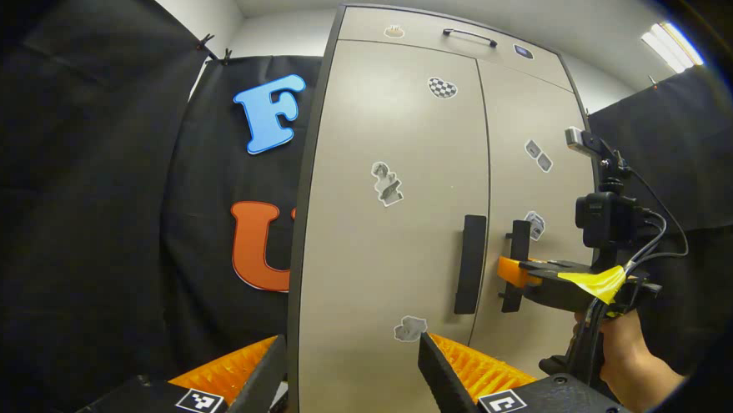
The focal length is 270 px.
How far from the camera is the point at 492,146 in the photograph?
363 millimetres

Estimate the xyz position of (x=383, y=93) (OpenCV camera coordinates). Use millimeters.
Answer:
(25, -192, 364)

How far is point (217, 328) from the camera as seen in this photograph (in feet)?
2.28

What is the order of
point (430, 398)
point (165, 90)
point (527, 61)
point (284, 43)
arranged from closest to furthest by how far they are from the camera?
1. point (430, 398)
2. point (527, 61)
3. point (165, 90)
4. point (284, 43)

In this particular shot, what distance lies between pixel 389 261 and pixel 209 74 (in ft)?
3.35

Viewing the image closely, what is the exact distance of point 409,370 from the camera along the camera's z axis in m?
0.32

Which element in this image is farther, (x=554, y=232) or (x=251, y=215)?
(x=251, y=215)

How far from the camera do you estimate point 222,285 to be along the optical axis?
2.361 ft

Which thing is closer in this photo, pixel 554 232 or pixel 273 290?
pixel 554 232

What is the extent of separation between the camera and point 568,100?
394 mm

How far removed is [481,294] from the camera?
0.33m

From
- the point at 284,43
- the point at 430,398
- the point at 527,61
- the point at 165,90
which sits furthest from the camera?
the point at 284,43

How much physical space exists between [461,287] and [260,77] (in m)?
1.00

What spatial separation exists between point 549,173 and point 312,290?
41.8cm

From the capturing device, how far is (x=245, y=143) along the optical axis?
808mm

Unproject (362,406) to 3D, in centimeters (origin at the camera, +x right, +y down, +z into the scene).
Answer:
(-0.5, 35.4, 30.7)

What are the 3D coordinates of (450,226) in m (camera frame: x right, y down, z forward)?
(0.113, 0.029, 0.344)

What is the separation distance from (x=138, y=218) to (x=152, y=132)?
0.29 meters

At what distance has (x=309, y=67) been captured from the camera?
0.86 meters

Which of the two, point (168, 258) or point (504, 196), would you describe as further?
point (168, 258)

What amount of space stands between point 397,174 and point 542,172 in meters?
0.25

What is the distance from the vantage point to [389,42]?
1.264 ft

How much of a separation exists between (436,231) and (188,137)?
0.85m
